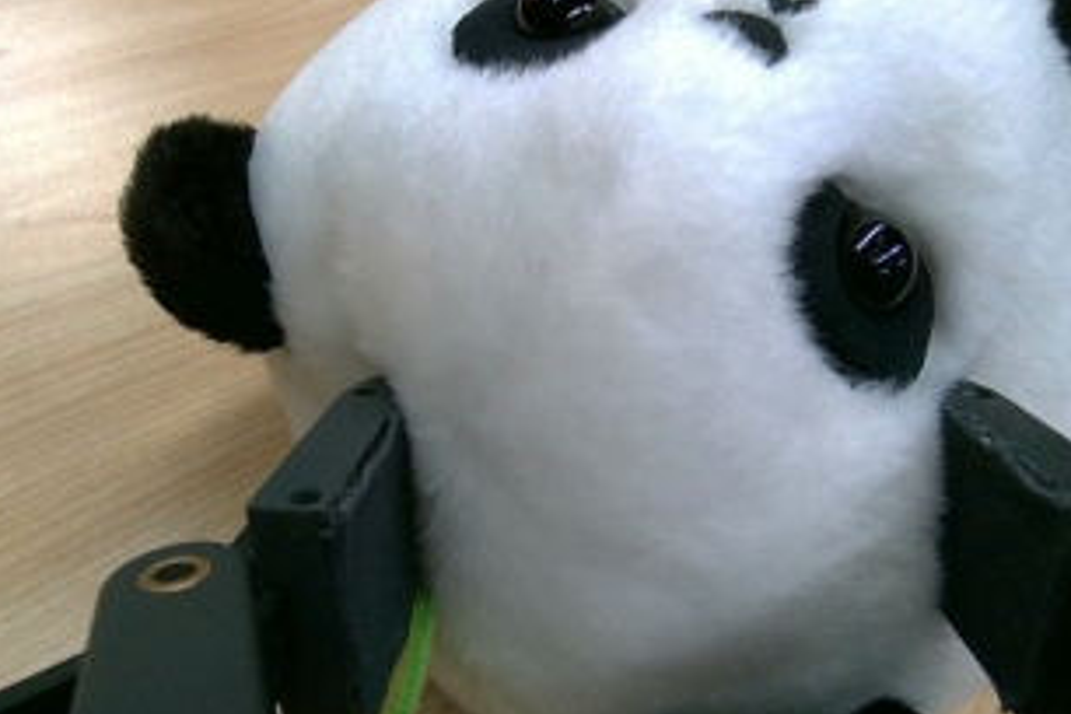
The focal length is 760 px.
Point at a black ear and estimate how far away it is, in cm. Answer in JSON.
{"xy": [190, 232], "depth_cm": 9.2}
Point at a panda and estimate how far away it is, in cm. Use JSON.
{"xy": [673, 222], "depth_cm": 6.7}
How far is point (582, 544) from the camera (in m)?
0.077
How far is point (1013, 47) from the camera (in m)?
0.075
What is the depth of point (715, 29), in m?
0.074
